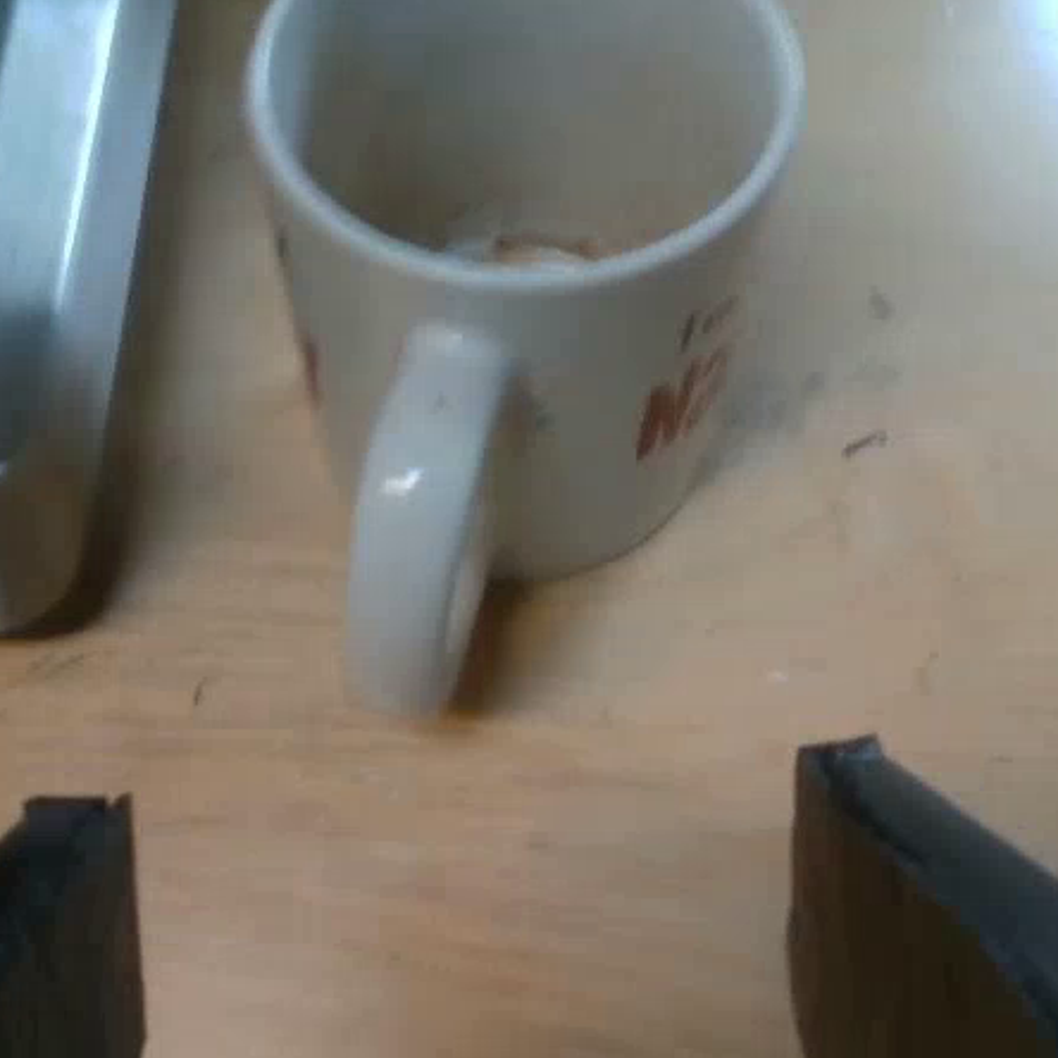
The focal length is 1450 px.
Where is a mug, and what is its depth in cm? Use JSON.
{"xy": [599, 427], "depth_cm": 23.5}
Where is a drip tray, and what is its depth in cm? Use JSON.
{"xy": [27, 310], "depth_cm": 25.3}
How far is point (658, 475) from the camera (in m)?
0.265
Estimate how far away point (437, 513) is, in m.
0.202
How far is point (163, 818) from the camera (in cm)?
26.7
